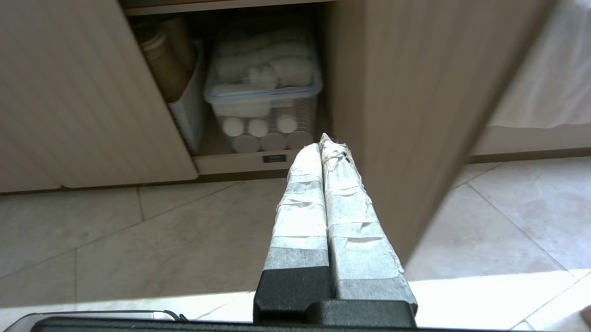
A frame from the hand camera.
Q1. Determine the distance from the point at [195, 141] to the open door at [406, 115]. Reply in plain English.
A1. approx 68.4 cm

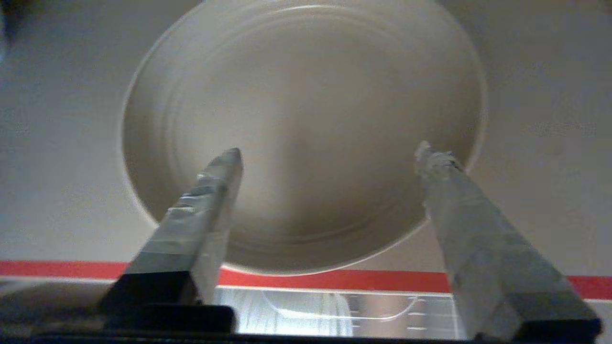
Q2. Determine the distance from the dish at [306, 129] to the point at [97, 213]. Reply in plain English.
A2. approx 14.3 cm

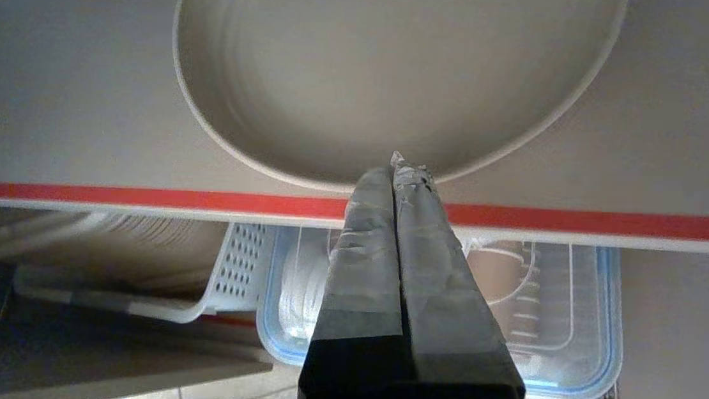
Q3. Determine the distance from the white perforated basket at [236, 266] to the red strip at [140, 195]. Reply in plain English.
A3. approx 26.2 cm

